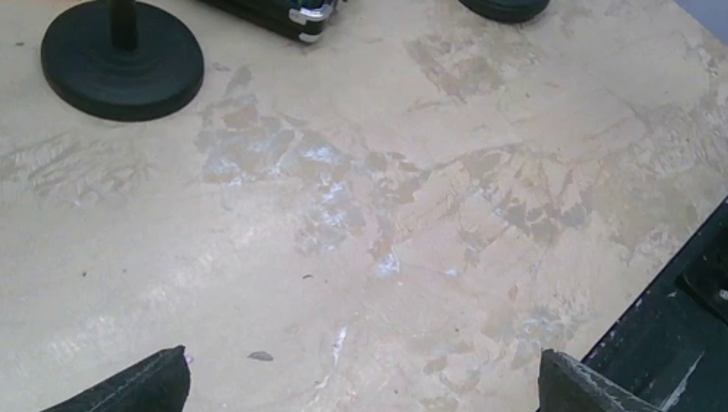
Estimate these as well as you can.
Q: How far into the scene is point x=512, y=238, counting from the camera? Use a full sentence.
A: The distance from the camera to point x=512, y=238 is 48.2 cm.
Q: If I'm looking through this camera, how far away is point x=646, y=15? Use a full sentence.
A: Seen from the camera, point x=646, y=15 lies at a depth of 72.1 cm.
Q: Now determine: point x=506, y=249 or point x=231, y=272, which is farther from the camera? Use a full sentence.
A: Between point x=231, y=272 and point x=506, y=249, the one that lies farther from the camera is point x=506, y=249.
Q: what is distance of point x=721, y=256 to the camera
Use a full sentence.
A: Point x=721, y=256 lies at roughly 51.2 cm from the camera.
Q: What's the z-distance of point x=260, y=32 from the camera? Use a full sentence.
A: The camera sees point x=260, y=32 at a depth of 53.4 cm.
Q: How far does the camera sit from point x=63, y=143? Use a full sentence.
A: From the lens, point x=63, y=143 is about 42.8 cm away.
